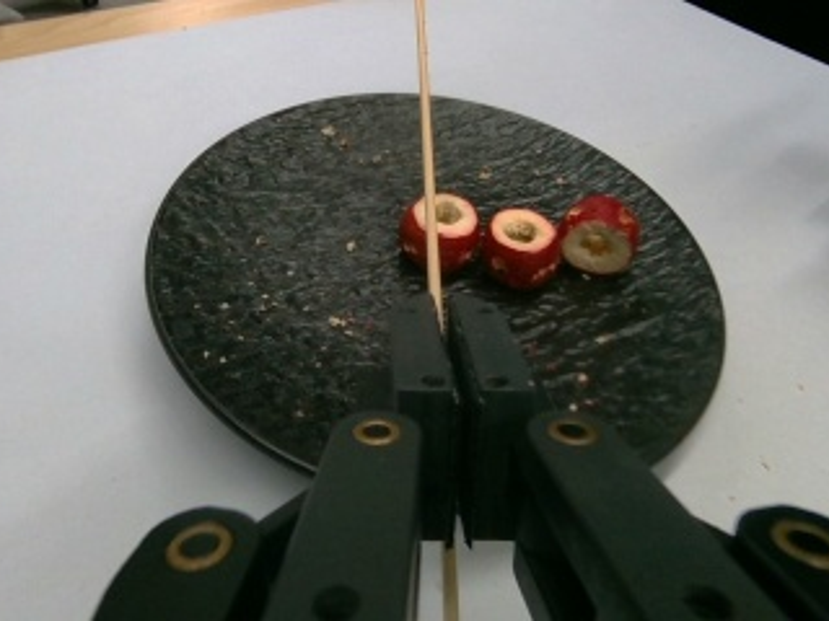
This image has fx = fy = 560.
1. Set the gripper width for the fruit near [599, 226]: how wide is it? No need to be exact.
I'd put it at 3 centimeters.
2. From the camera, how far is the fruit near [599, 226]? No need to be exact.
Roughly 21 centimeters.
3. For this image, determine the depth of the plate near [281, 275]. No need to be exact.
Somewhere near 20 centimeters.
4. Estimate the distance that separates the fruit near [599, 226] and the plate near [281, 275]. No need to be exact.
It's about 12 centimeters.
